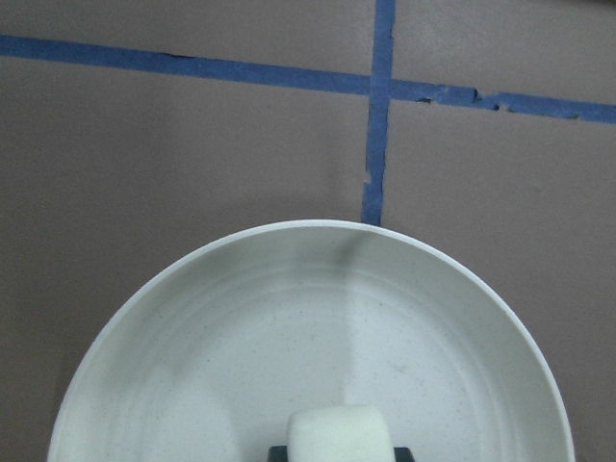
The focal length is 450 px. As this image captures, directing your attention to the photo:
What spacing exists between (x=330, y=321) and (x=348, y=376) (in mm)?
25

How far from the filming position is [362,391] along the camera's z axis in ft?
0.643

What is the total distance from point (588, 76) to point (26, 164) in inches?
10.65

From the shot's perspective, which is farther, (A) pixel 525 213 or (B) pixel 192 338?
(A) pixel 525 213

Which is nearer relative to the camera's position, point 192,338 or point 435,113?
point 192,338

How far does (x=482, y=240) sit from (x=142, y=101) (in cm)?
17.0

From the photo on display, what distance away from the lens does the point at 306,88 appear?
21.1 centimetres

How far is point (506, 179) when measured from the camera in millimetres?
214

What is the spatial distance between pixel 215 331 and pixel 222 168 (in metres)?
0.073

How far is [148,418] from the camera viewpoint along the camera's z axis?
0.185m

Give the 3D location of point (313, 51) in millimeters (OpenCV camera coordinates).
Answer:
(2, -87, 213)

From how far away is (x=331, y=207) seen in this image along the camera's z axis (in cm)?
20.7

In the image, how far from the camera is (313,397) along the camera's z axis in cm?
19.4

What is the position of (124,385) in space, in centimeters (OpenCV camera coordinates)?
(-7.4, 6.1, 18.1)

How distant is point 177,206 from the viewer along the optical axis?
0.201 meters

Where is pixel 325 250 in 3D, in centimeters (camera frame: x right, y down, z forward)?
(0.7, 0.7, 19.0)

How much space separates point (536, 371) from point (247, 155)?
0.154 metres

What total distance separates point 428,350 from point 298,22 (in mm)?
164

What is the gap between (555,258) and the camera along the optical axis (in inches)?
8.38

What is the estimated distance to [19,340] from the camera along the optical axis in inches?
7.51

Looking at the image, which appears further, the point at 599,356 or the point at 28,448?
the point at 599,356
